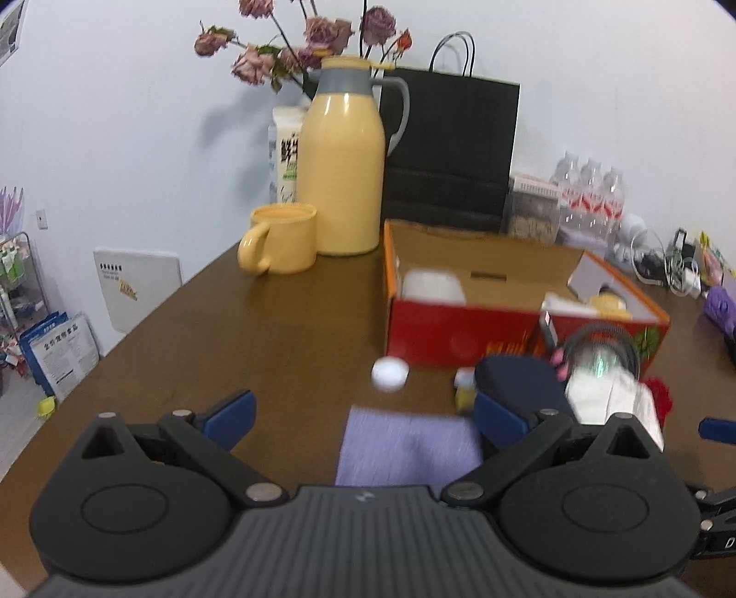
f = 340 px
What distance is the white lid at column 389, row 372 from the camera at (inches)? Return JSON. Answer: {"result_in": 11.1}
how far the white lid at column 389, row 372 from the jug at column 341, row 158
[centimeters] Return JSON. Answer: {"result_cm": 32.8}
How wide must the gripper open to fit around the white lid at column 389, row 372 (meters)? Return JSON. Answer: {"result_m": 0.030}
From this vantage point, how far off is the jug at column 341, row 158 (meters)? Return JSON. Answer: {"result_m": 0.463}
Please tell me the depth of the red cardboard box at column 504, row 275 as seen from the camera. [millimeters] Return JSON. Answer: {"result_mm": 496}
